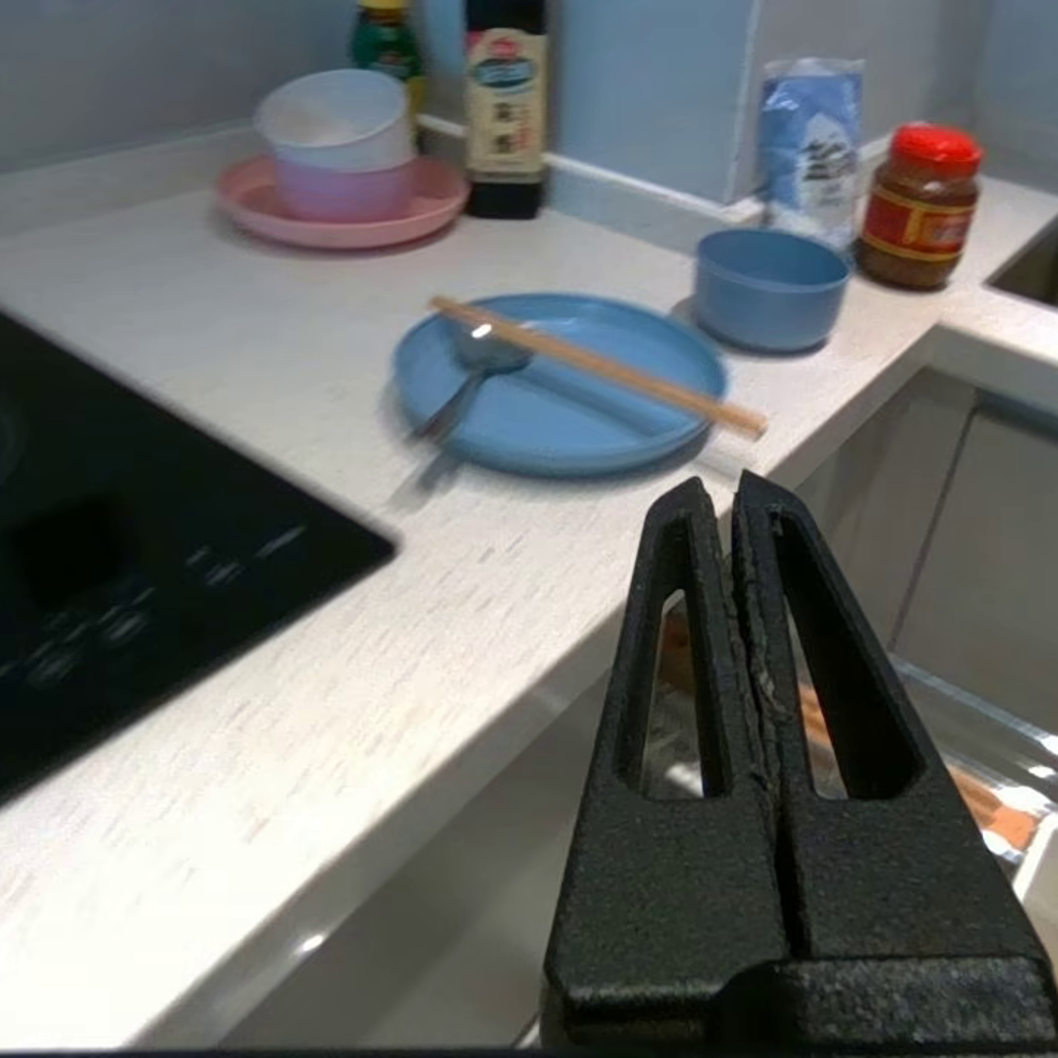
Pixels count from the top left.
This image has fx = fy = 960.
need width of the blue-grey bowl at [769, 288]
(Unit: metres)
0.104m

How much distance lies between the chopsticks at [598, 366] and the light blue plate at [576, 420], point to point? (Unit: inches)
1.4in

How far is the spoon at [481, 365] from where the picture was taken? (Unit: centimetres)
60.0cm

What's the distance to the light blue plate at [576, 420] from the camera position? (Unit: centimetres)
57.3cm

